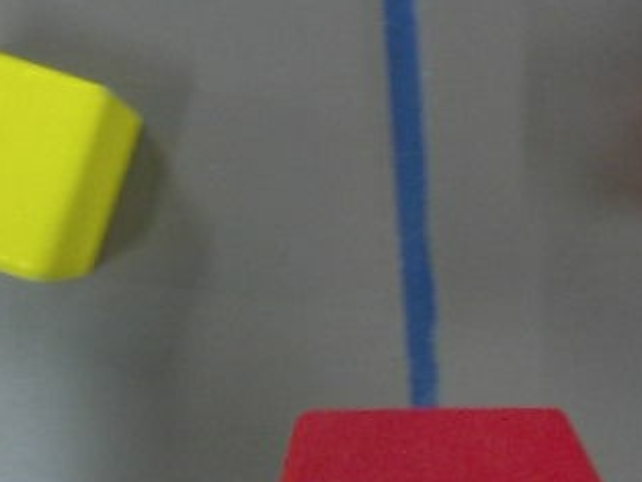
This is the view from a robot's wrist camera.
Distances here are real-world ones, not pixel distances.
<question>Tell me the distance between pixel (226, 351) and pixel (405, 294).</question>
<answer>53 mm</answer>
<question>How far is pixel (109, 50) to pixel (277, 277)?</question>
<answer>77 mm</answer>
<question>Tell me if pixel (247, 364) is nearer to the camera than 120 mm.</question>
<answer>No</answer>
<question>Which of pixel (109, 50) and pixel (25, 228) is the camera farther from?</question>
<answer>Pixel (109, 50)</answer>
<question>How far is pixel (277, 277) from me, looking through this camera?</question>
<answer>267 mm</answer>
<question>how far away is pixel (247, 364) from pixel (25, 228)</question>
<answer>73 mm</answer>
